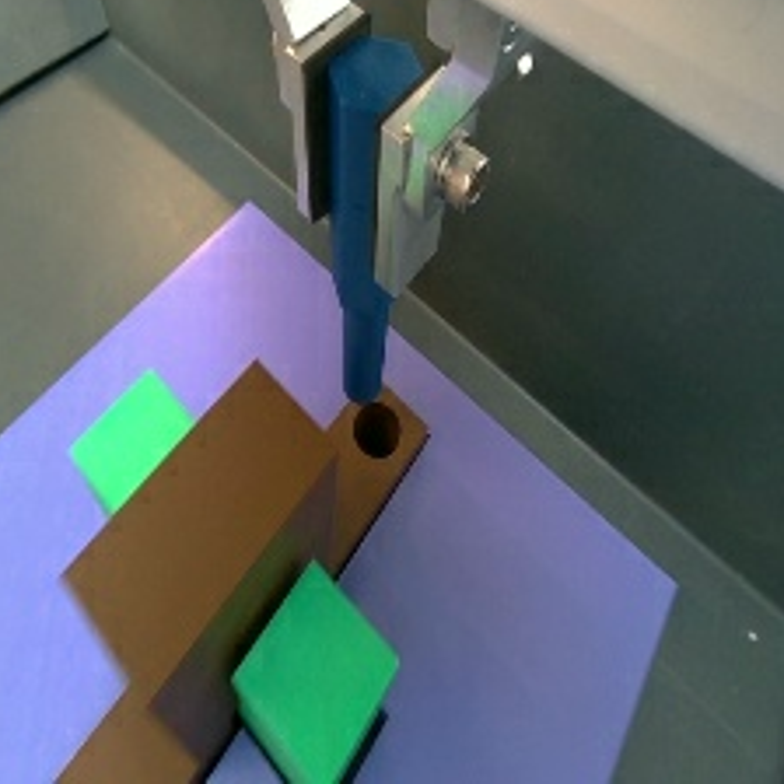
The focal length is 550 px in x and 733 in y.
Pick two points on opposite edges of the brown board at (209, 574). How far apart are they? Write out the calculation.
Real size ≈ 4.6 cm
Opposite edges: (119, 514), (270, 615)
Size in pixels = √((270 − 119)² + (615 − 514)²) = 182 px
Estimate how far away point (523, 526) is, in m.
0.212
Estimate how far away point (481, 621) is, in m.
0.196
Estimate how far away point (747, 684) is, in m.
0.241
